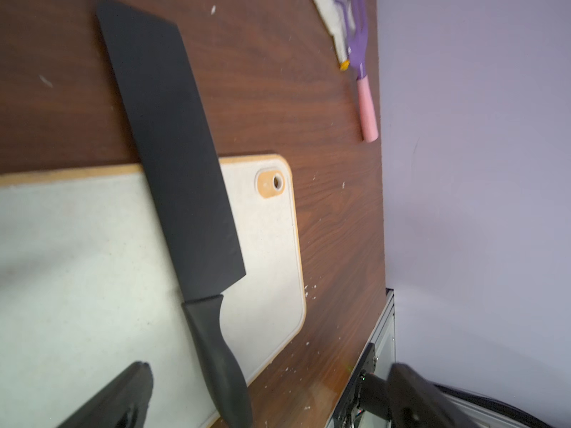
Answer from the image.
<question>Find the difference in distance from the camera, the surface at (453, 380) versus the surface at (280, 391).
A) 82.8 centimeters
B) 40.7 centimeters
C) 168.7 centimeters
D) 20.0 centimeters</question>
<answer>B) 40.7 centimeters</answer>
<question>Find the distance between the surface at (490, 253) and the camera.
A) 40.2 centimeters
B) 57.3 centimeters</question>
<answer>B) 57.3 centimeters</answer>
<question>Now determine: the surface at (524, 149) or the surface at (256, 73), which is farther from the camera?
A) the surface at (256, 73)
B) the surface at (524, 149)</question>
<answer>B) the surface at (524, 149)</answer>
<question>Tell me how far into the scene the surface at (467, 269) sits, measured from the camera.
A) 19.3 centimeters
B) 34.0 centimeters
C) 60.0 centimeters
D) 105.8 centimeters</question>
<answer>C) 60.0 centimeters</answer>
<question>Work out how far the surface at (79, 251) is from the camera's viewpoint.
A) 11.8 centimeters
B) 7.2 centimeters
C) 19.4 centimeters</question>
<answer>A) 11.8 centimeters</answer>
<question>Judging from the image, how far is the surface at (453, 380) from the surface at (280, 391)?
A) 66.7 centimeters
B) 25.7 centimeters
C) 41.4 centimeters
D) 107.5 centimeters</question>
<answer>A) 66.7 centimeters</answer>
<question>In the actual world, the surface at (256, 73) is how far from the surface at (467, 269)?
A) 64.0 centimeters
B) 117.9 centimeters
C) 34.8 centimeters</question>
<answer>A) 64.0 centimeters</answer>
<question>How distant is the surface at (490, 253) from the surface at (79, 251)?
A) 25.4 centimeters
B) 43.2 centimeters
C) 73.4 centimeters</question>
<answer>C) 73.4 centimeters</answer>
